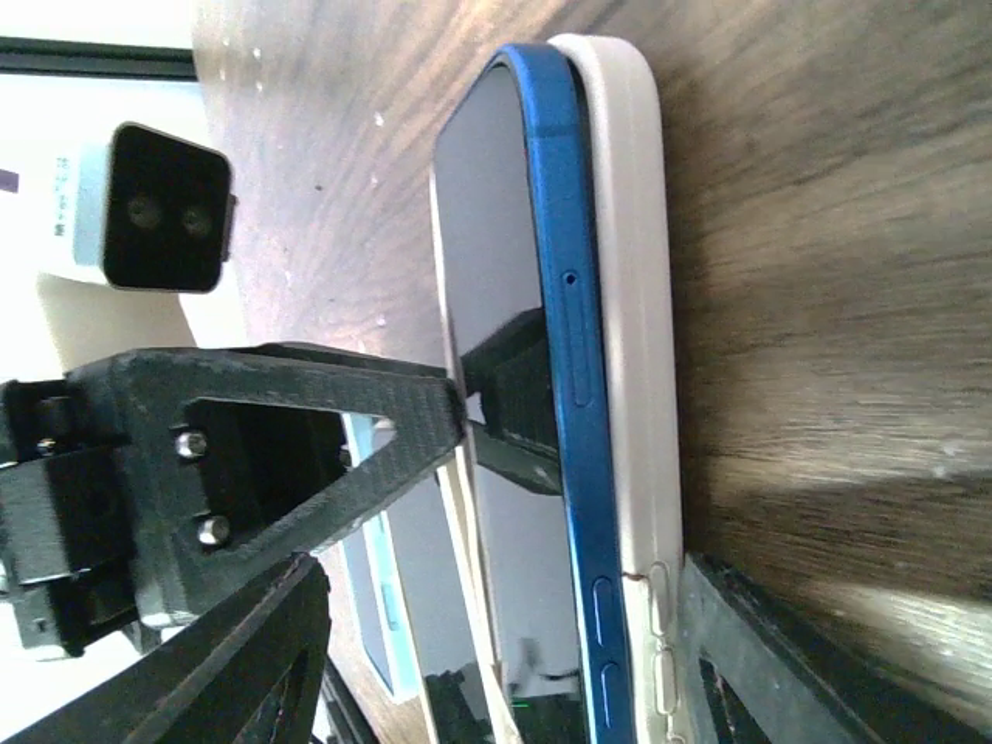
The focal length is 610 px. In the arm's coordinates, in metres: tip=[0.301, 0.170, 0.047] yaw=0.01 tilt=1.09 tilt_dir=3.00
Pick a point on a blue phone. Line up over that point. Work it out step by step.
Blue phone: pixel (512, 158)
Going straight down, the gripper lands at: (559, 571)
Gap right in the picture ≈ -0.016 m
Gap up in the picture ≈ 0.064 m
Picture right, in the arm's axes = (cos(yaw), sin(yaw)) = (cos(0.01), sin(0.01)) = (1.000, 0.010)
Picture up, in the arm's axes = (-sin(yaw), cos(yaw)) = (-0.010, 1.000)
Move = gap right × picture right + gap up × picture up = -0.016 × (1.000, 0.010) + 0.064 × (-0.010, 1.000) = (-0.017, 0.064) m
New position = tip + move = (0.301, 0.170) + (-0.017, 0.064) = (0.284, 0.234) m
Distance to move = √((-0.017)² + 0.064²) = 0.066 m
Lined up before moving (within 0.02 m)? 0.066 ≥ 0.02, so no
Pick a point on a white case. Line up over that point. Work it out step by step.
White case: pixel (617, 81)
Going straight down, the gripper lands at: (559, 571)
Gap right in the picture ≈ -0.004 m
Gap up in the picture ≈ 0.075 m
Picture right, in the arm's axes = (cos(yaw), sin(yaw)) = (cos(0.01), sin(0.01)) = (1.000, 0.010)
Picture up, in the arm's axes = (-sin(yaw), cos(yaw)) = (-0.010, 1.000)
Move = gap right × picture right + gap up × picture up = -0.004 × (1.000, 0.010) + 0.075 × (-0.010, 1.000) = (-0.005, 0.075) m
New position = tip + move = (0.301, 0.170) + (-0.005, 0.075) = (0.296, 0.245) m
Distance to move = √((-0.005)² + 0.075²) = 0.075 m
Lined up before moving (within 0.02 m)? 0.075 ≥ 0.02, so no
